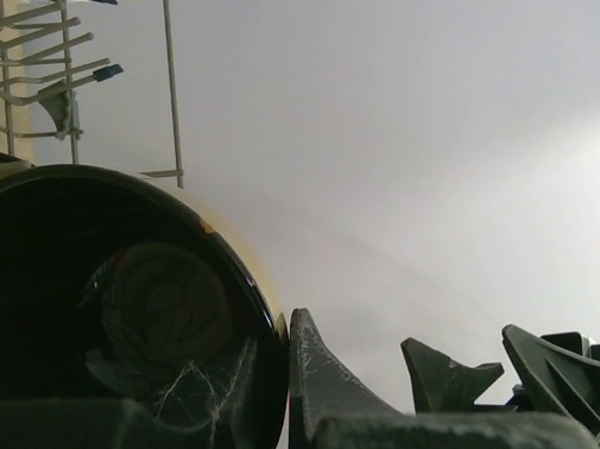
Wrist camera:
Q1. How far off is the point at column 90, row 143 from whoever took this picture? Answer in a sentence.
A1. In camera coordinates, the point at column 90, row 143 has a depth of 52.1 cm.

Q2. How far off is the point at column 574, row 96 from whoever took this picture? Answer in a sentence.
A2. In camera coordinates, the point at column 574, row 96 has a depth of 57.1 cm.

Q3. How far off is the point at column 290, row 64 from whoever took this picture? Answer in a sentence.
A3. In camera coordinates, the point at column 290, row 64 has a depth of 54.6 cm.

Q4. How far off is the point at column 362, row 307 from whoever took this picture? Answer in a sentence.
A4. In camera coordinates, the point at column 362, row 307 has a depth of 54.9 cm.

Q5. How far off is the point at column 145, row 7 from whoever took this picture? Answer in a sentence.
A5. In camera coordinates, the point at column 145, row 7 has a depth of 53.2 cm.

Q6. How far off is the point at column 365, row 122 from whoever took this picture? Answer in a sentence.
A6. In camera coordinates, the point at column 365, row 122 has a depth of 55.3 cm.

